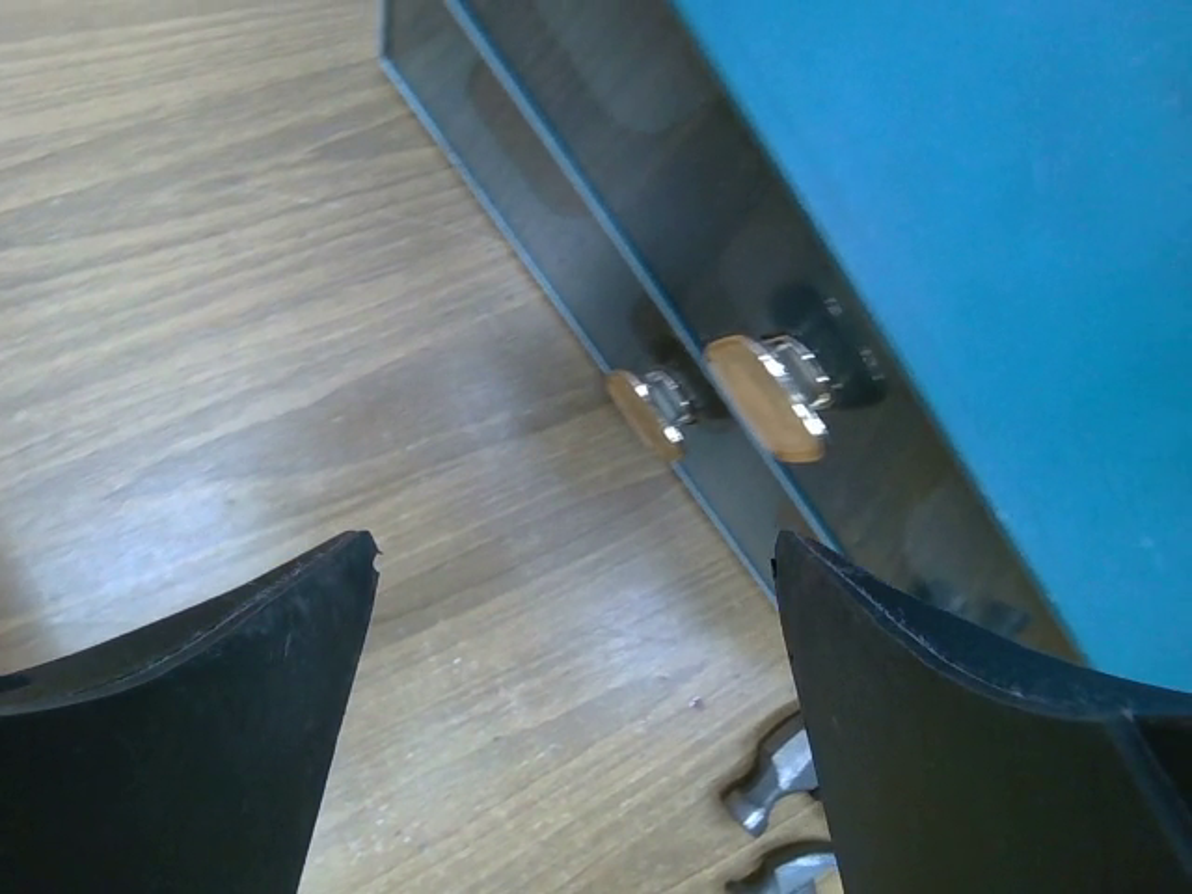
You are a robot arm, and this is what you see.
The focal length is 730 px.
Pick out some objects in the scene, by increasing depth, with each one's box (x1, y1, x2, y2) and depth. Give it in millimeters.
1. blue drawer cabinet: [384, 0, 1084, 659]; 187 mm
2. metal hammer: [723, 713, 818, 836]; 312 mm

